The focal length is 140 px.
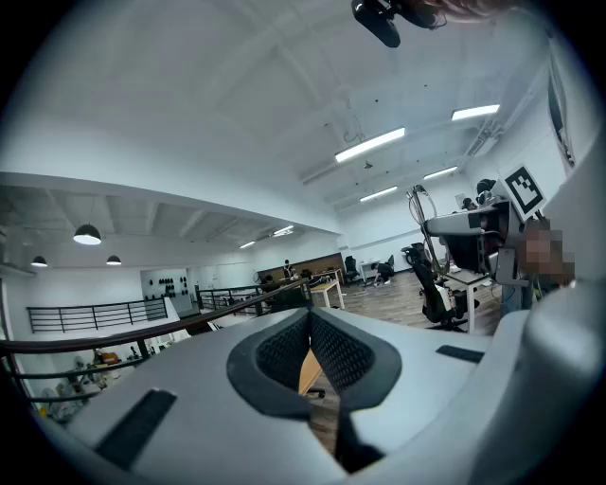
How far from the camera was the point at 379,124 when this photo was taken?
7.694ft

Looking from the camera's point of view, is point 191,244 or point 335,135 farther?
point 191,244

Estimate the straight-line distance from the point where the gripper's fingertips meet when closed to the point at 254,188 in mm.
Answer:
2348

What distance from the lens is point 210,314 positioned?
117.0 cm

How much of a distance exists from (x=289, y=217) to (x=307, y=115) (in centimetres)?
195.2

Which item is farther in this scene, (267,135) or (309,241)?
(309,241)

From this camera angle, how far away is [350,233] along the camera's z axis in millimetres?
5900

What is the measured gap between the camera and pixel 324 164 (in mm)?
3465

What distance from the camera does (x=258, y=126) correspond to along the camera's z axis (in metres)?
2.070

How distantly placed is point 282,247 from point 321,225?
3326mm

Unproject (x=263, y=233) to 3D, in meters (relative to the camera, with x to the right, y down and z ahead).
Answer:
(-1.980, -0.350, 6.736)

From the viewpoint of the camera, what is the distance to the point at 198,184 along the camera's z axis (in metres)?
1.323

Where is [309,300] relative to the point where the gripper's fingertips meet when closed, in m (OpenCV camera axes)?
(0.041, 0.604, 1.380)

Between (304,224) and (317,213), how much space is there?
3.642ft

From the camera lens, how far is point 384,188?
4.864 metres

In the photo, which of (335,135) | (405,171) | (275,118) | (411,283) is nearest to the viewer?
(275,118)

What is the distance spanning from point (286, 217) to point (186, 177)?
1797 millimetres

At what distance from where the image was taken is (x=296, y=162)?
3.221 metres

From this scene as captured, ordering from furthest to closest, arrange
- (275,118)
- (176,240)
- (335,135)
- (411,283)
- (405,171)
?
1. (176,240)
2. (405,171)
3. (411,283)
4. (335,135)
5. (275,118)

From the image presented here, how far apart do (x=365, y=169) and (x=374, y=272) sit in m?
3.983

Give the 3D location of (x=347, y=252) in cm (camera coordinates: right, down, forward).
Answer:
(184.9, 50.2, 593.6)

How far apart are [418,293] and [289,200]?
12.021 ft

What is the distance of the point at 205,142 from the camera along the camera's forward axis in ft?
4.747

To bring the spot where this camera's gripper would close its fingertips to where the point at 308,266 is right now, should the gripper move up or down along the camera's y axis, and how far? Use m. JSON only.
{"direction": "down", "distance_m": 1.145}

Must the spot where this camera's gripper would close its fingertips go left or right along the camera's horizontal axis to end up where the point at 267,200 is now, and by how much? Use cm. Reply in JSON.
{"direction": "left", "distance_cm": 64.5}

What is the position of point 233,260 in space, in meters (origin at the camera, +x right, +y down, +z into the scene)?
(-3.588, 0.974, 6.717)

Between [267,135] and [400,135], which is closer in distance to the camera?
[400,135]
